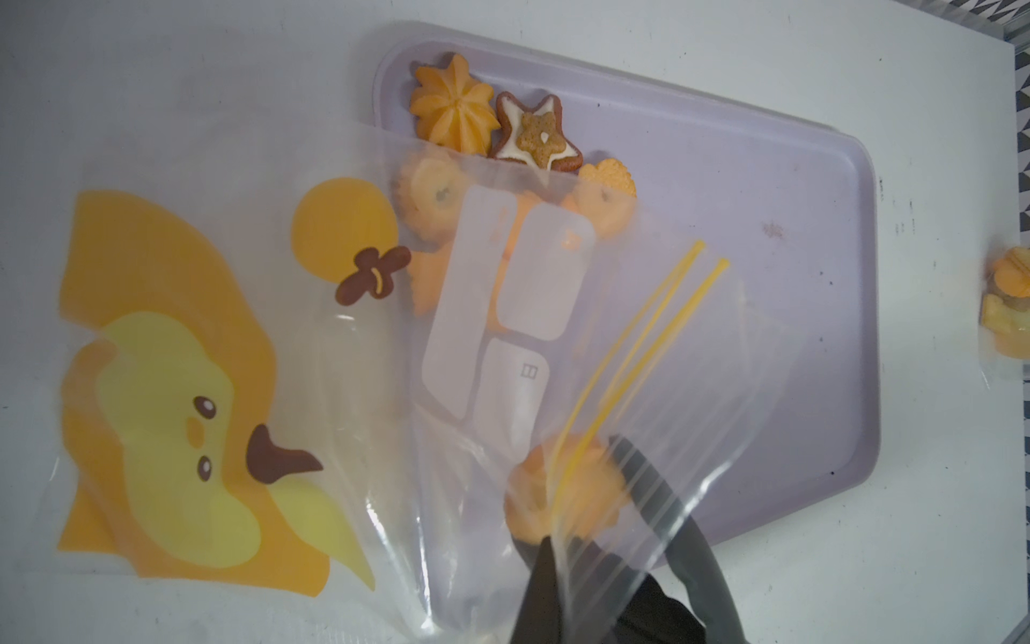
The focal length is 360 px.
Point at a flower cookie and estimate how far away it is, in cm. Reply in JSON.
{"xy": [452, 108], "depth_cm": 16.8}
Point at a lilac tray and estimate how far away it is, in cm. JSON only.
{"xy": [767, 182], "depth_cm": 27.9}
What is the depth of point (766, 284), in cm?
27.9
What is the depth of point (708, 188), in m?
0.256
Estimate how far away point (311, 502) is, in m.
0.160
